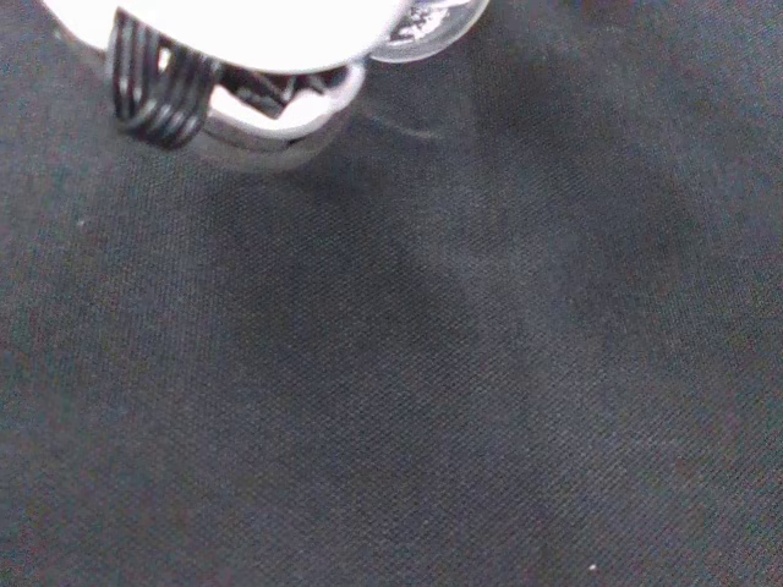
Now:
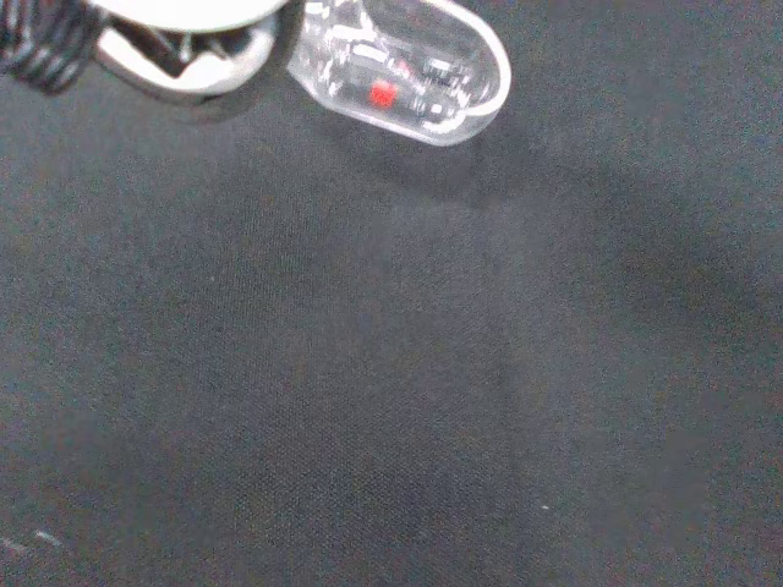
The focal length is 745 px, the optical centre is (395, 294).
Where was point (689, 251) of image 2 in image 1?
[764, 194]
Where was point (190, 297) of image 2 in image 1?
[44, 252]
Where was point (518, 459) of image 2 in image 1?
[544, 491]
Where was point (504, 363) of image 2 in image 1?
[519, 349]
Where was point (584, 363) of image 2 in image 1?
[633, 348]
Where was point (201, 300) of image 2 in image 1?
[61, 256]
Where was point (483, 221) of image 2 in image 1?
[483, 152]
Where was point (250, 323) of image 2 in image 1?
[136, 291]
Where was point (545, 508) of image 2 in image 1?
[588, 567]
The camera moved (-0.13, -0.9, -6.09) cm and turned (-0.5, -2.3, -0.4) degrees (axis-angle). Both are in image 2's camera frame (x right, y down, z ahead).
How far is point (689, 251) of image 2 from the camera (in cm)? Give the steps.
Same point in image 1: (764, 194)
Lens distortion: small
With the camera's turn undone = (764, 194) rotated by (0.5, 2.3, 0.4) degrees = (803, 188)
Disparity in x = 803 − 689 = 114 px
Pixels from centre = 803 − 395 = 408 px
Depth = (focal length × move right − pixels from centre × move ahead) / disparity = (745 × (-0.13) − 408 × (-6.09)) / 114 = (-96.85 − (-2484.72)) / 114 = 2387.87 / 114 = 20.9 cm
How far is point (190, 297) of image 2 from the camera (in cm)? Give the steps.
Same point in image 1: (44, 252)
Lens distortion: small
With the camera's turn undone = (44, 252) rotated by (0.5, 2.3, 0.4) degrees = (80, 244)
Disparity in x = 80 − 190 = -110 px
Pixels from centre = 80 − 395 = -315 px
Depth = (focal length × move right − pixels from centre × move ahead) / disparity = (745 × (-0.13) − (-315) × (-6.09)) / (-110) = (-96.85 − 1918.35) / (-110) = -2015.2 / (-110) = 18.3 cm
